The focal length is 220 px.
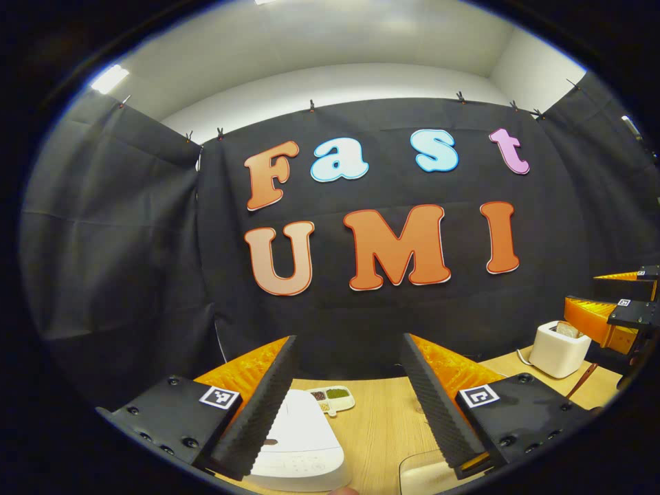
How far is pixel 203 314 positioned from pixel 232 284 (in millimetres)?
244

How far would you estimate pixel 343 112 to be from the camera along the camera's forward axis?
0.858 metres

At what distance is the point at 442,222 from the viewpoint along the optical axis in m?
0.678

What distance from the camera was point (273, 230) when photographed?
873mm

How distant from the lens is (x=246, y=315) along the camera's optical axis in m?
0.927

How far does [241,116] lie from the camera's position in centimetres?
118.3

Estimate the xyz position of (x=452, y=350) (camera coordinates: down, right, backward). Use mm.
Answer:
(422, 432, -619)

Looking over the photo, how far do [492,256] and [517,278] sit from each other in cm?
15.0

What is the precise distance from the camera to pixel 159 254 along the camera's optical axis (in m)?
0.731

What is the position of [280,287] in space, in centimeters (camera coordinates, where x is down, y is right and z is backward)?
(18.1, -20.1, -84.8)

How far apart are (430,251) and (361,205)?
1.003ft

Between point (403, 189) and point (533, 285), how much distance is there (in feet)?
2.201

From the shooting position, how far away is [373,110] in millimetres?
822

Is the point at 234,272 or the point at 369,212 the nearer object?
the point at 369,212

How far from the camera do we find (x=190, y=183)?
978 mm

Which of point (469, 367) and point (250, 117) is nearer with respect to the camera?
point (469, 367)

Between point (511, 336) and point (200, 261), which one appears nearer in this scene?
point (511, 336)
